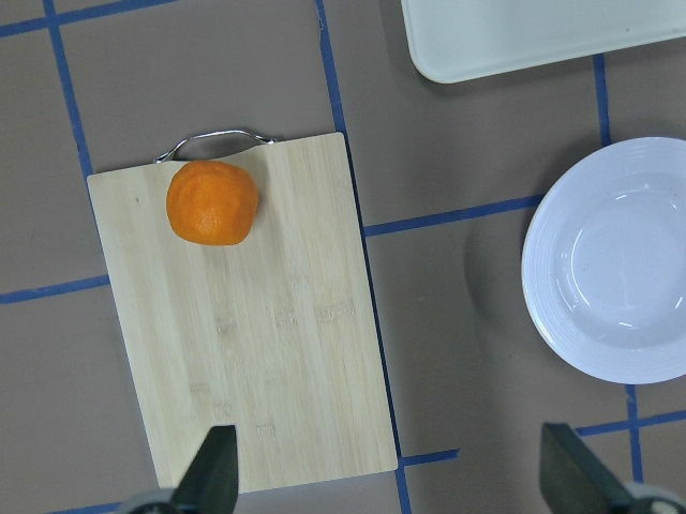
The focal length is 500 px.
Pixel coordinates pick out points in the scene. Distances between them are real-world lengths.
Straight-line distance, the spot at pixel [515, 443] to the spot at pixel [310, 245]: 289 millimetres.
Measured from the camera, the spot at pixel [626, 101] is 453 millimetres away.
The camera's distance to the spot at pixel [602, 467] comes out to 120 millimetres.
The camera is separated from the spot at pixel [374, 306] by 482 millimetres.
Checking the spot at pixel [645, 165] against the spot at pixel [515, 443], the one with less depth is the spot at pixel [645, 165].
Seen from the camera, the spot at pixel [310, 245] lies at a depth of 464 millimetres.
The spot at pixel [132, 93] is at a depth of 454 millimetres.
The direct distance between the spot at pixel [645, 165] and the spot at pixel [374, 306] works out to 274 millimetres.
